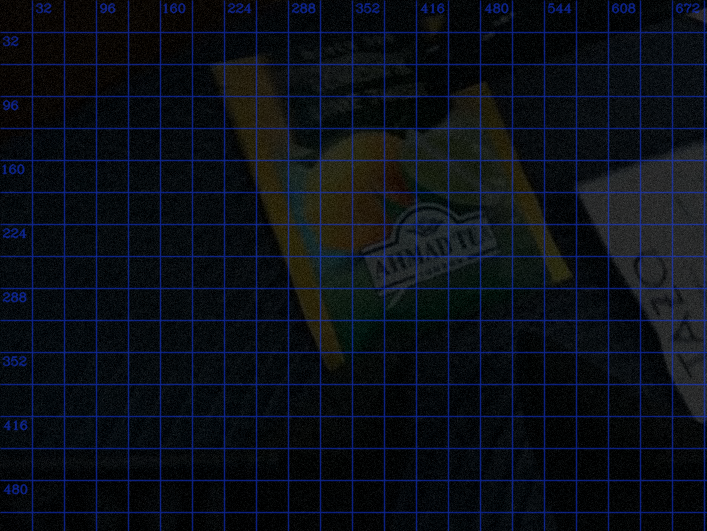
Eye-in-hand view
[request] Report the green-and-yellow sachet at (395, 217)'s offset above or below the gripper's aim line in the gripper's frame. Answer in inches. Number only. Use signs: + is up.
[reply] +1.1
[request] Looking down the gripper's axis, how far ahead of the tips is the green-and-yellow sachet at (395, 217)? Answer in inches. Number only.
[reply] 0.5
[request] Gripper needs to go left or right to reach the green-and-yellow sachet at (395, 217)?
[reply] left
